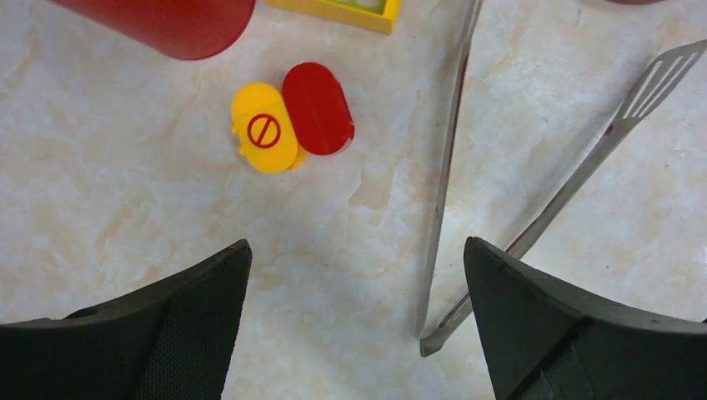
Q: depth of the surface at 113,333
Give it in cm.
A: 6.4
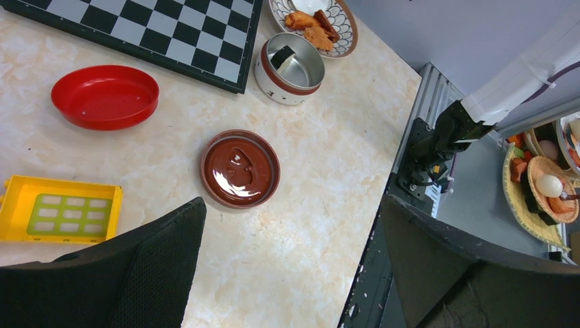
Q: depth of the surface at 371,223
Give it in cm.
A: 52.0
